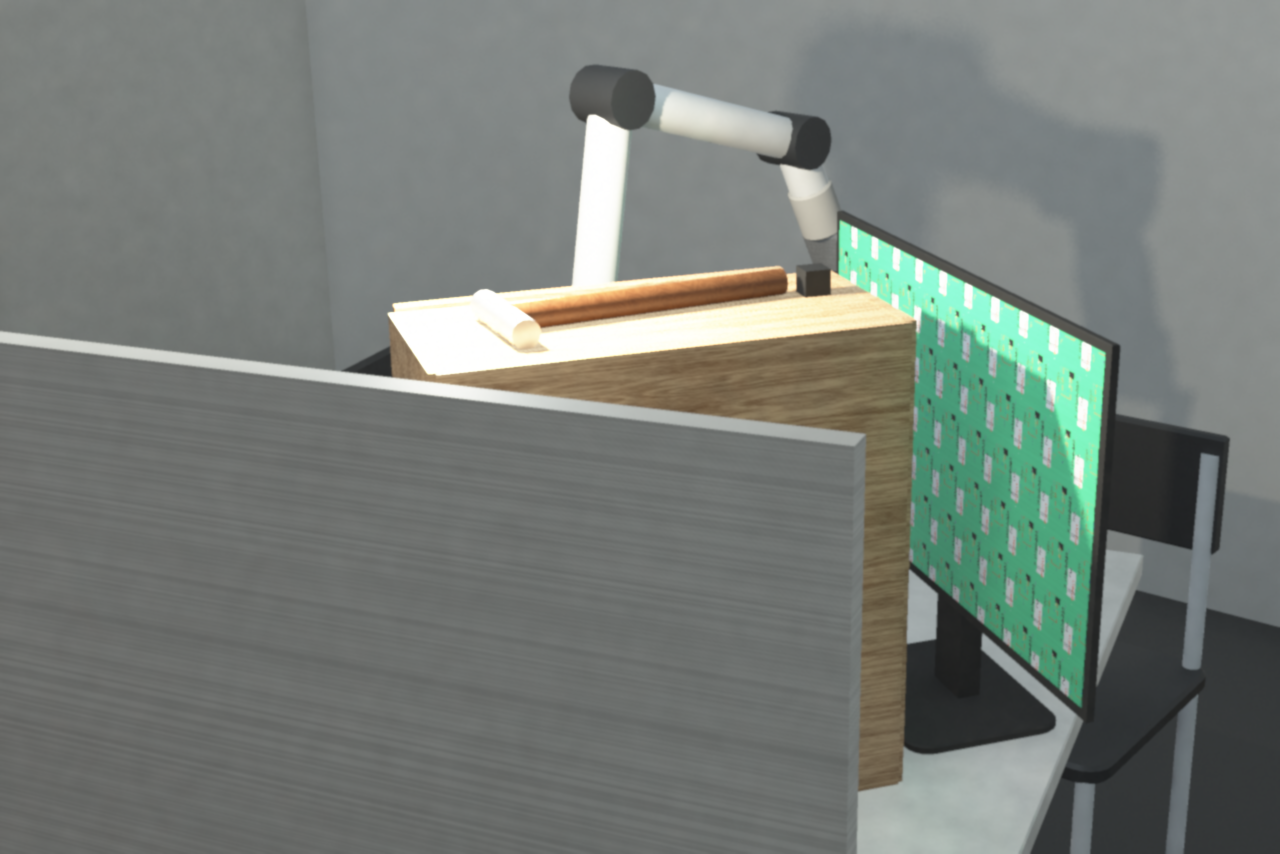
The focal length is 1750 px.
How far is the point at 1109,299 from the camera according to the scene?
4020 mm

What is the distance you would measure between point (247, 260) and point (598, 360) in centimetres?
421.1

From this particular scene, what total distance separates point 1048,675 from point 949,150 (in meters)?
2.725

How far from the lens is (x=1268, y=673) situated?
3.762 metres

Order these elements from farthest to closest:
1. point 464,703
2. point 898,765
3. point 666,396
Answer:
point 898,765, point 666,396, point 464,703

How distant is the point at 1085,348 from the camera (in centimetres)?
149.6

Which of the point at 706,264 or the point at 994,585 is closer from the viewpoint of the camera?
the point at 994,585

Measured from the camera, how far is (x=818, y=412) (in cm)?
154.8

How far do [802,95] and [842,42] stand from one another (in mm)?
180

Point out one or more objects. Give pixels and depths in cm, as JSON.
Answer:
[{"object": "block", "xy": [813, 280], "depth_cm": 163.1}, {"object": "monitor", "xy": [997, 493], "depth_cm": 168.1}]

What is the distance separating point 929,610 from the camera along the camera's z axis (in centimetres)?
206.9

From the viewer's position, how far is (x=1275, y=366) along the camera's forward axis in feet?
12.517

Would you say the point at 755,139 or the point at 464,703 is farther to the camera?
the point at 755,139

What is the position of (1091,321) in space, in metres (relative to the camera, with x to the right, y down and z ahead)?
(1.046, -0.244, 4.064)

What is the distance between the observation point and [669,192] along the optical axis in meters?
4.752

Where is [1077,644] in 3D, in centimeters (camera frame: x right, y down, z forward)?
(39.1, 19.4, 156.8)

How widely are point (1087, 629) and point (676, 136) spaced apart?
10.800 feet

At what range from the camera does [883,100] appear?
425.5 centimetres
